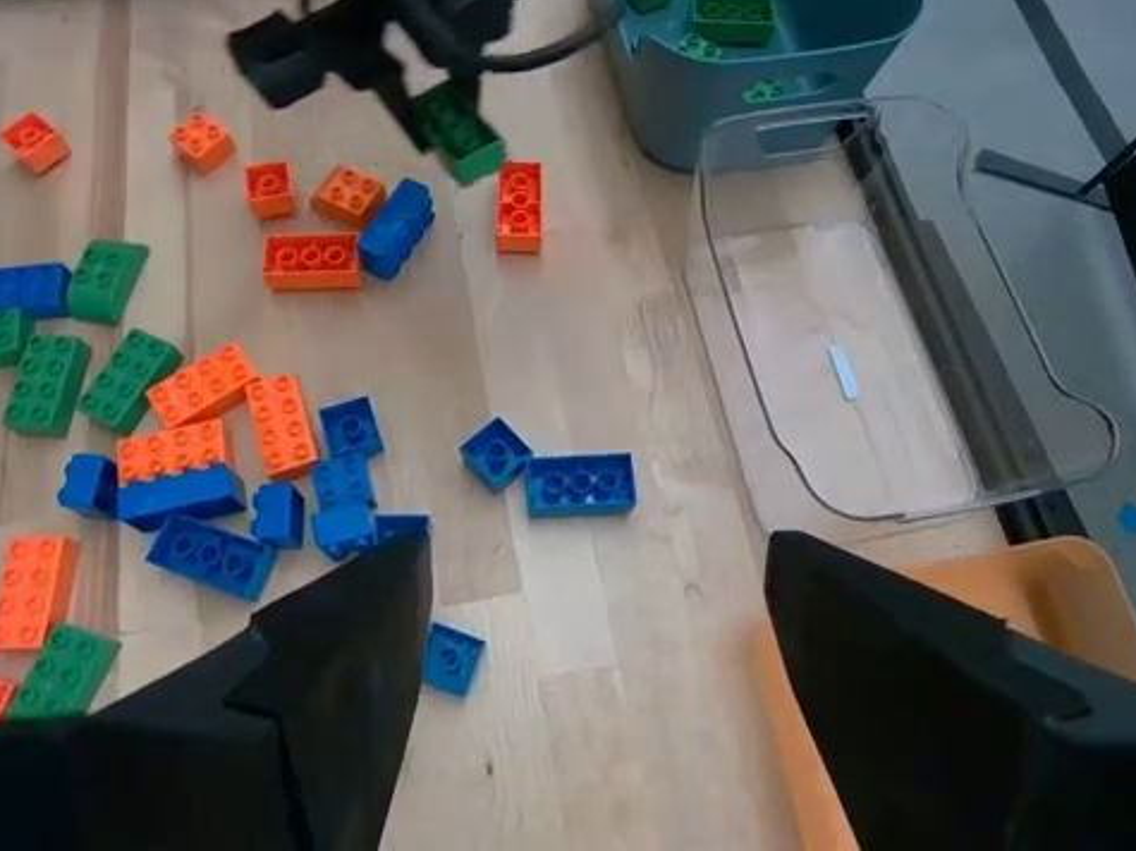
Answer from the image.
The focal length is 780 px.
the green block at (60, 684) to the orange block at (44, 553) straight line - 3.0 inches
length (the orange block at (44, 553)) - 2.4 inches
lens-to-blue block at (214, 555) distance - 17.6 inches
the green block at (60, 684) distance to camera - 16.4 inches
